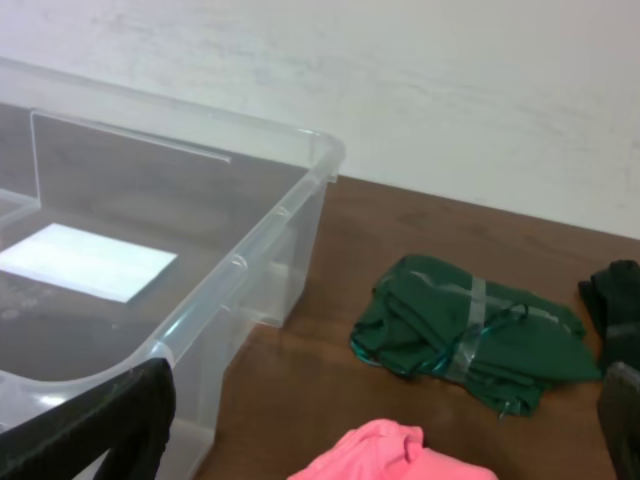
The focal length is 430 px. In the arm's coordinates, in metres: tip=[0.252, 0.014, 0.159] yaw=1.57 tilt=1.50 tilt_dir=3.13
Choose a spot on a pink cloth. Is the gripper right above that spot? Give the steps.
Pink cloth: at (379, 452)
Spot straight below the gripper: below the image
Error right in the image ≈ 0.014 m
Error up in the image ≈ 0.082 m
Image right, in the arm's axes = (cos(yaw), sin(yaw)) = (cos(1.57), sin(1.57)) = (0.001, 1.000)
Image up, in the arm's axes = (-sin(yaw), cos(yaw)) = (-1.000, 0.001)
Move = error right × image right + error up × image up = 0.014 × (0.001, 1.000) + 0.082 × (-1.000, 0.001) = (-0.082, 0.014) m
Goal = tip + move = (0.252, 0.014) + (-0.082, 0.014) = (0.170, 0.028) m
Length of the move = √((-0.082)² + 0.014²) = 0.083 m
Lined up (within 0.02 m)? 0.083 ≥ 0.02, so no
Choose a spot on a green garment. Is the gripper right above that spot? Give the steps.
Green garment: at (414, 327)
Spot straight below the gripper: below the image
Error right in the image ≈ 0.037 m
Error up in the image ≈ 0.179 m
Image right, in the arm's axes = (cos(yaw), sin(yaw)) = (cos(1.57), sin(1.57)) = (0.001, 1.000)
Image up, in the arm's axes = (-sin(yaw), cos(yaw)) = (-1.000, 0.001)
Move = error right × image right + error up × image up = 0.037 × (0.001, 1.000) + 0.179 × (-1.000, 0.001) = (-0.179, 0.037) m
Goal = tip + move = (0.252, 0.014) + (-0.179, 0.037) = (0.073, 0.051) m
Length of the move = √((-0.179)² + 0.037²) = 0.183 m
Lined up (within 0.02 m)? 0.183 ≥ 0.02, so no
